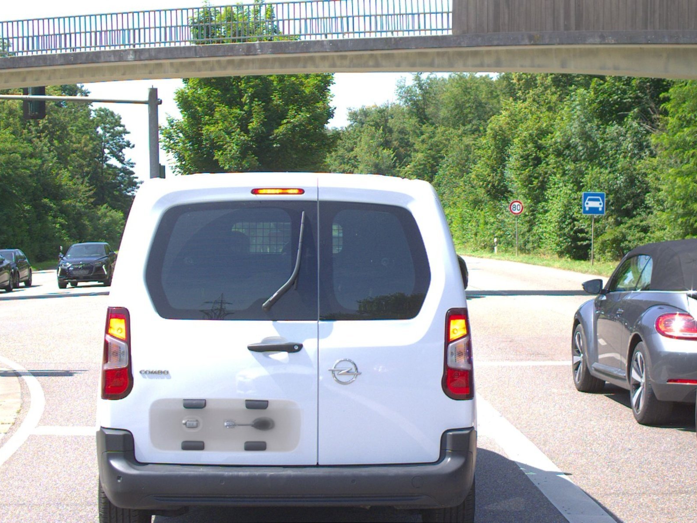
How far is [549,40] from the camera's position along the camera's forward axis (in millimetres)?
35439

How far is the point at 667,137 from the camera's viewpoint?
48.7 m

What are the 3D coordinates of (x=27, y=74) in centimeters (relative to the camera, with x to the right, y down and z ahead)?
(-869, -503, 4025)

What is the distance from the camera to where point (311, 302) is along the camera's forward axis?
6.64 meters

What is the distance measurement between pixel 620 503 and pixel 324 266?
288 centimetres

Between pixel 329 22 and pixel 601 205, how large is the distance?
21706mm

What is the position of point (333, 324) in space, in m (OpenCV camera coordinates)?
(-0.07, 0.28, 6.60)

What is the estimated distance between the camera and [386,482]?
21.6 ft

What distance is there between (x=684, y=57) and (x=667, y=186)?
18.6 meters

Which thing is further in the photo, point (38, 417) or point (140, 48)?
point (140, 48)

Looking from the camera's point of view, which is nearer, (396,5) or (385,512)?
(385,512)

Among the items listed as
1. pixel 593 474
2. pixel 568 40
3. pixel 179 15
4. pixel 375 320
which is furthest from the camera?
pixel 179 15

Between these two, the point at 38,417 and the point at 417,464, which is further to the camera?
the point at 38,417

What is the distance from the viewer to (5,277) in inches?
1862

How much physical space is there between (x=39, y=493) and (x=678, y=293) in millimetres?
5533

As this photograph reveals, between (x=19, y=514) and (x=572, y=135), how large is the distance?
52.9m

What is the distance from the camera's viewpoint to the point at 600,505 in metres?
8.56

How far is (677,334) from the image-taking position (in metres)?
11.6

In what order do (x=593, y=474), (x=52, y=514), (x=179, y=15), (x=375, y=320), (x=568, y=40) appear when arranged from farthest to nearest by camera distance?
(x=179, y=15) → (x=568, y=40) → (x=593, y=474) → (x=52, y=514) → (x=375, y=320)

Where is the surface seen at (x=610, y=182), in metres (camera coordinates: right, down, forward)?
(10.14, -3.04, 57.81)

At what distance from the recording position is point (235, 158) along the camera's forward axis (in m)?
46.9

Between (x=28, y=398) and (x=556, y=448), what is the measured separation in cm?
555

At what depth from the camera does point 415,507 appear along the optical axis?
6.53 metres
